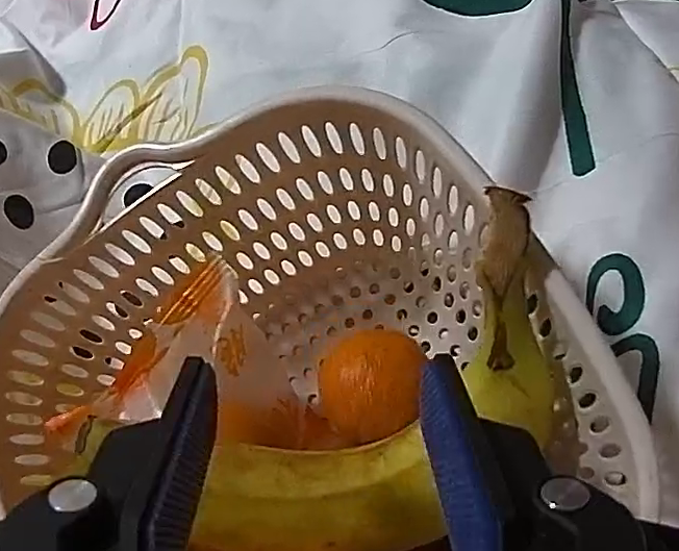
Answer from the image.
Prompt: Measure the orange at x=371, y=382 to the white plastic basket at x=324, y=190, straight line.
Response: 0.059 m

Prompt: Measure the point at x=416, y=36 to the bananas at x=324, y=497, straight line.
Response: 0.192 m

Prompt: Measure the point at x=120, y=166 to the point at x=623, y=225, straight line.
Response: 0.155 m

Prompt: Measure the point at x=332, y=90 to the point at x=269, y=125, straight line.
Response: 0.021 m

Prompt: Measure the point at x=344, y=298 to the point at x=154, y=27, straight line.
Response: 0.224 m

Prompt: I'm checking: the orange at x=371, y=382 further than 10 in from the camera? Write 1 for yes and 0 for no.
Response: 0

